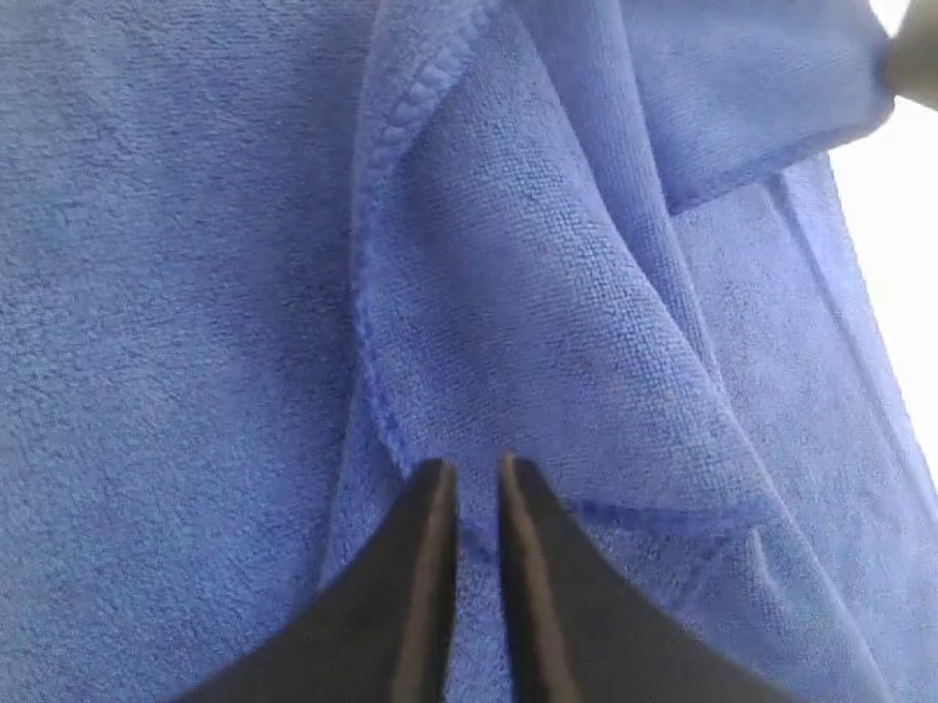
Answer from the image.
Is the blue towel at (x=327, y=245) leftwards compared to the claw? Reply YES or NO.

YES

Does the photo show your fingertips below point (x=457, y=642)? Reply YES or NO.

NO.

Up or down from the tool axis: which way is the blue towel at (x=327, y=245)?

It's up in the gripper's frame.

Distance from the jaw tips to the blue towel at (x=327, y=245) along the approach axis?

Around 1.7 inches to go.

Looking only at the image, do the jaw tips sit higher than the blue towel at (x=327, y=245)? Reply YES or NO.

NO.

